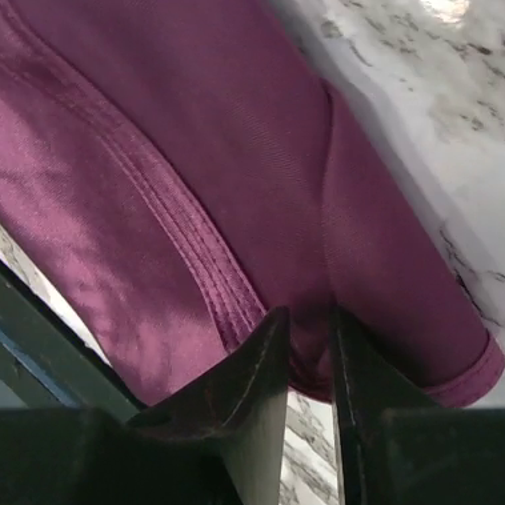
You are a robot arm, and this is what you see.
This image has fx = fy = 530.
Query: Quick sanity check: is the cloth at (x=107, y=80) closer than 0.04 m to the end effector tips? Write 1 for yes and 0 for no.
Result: 0
